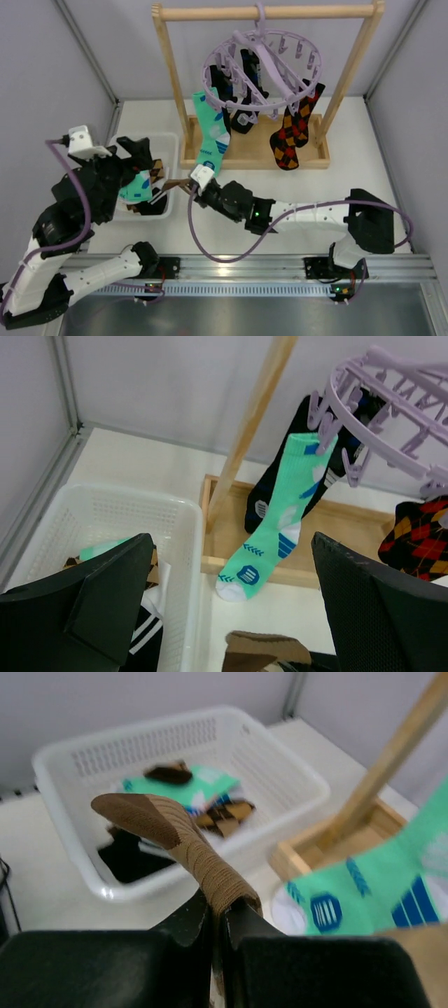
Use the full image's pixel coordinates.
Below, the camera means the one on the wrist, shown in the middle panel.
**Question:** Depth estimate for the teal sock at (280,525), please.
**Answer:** about 49.6 centimeters

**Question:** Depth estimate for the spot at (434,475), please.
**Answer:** about 27.6 centimeters

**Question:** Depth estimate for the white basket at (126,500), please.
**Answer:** about 53.2 centimeters

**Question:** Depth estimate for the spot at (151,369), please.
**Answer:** about 64.5 centimeters

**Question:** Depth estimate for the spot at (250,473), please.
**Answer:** about 79.8 centimeters

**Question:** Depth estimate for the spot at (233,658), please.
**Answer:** about 25.8 centimeters

